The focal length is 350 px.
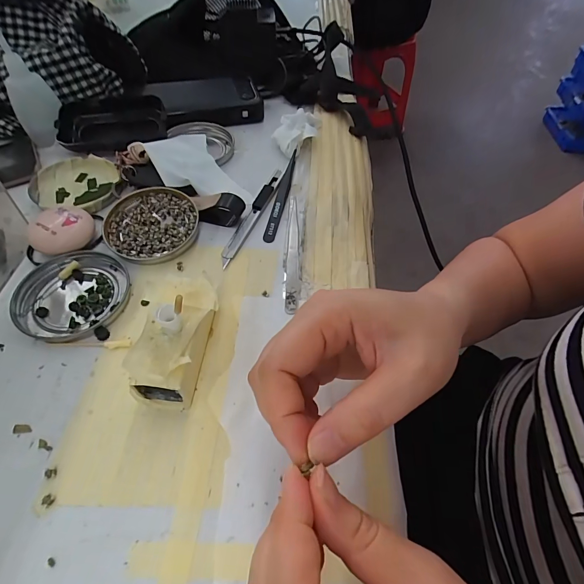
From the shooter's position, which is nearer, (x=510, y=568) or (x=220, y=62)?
(x=510, y=568)

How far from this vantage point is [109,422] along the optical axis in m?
0.216

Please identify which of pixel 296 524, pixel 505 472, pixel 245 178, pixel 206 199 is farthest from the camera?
pixel 245 178

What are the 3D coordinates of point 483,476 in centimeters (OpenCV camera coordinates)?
(15.6, 15.0, 28.4)

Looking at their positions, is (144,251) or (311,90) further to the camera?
(311,90)

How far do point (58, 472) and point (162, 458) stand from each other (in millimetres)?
57

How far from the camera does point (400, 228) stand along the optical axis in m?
1.356

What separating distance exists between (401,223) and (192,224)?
46.63 inches

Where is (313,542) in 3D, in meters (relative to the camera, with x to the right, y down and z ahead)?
(0.007, 0.082, 0.115)

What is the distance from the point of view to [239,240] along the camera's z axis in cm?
30.6

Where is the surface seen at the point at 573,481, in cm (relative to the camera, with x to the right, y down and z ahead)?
(15.6, 10.4, 19.3)

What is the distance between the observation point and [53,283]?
273 millimetres

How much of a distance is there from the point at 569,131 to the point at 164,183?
91.70 inches

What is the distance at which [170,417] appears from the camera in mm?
220

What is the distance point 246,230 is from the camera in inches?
12.23

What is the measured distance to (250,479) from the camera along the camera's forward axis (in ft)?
0.661

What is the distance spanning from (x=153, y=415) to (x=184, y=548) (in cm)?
7.4

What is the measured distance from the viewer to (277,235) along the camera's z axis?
316 mm

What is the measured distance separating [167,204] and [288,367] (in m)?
0.228

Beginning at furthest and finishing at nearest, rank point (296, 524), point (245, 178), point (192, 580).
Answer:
point (245, 178) > point (192, 580) > point (296, 524)

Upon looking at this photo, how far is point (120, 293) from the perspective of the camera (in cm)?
27.2

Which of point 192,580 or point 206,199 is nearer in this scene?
point 192,580

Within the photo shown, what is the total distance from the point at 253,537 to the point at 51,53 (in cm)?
45.7
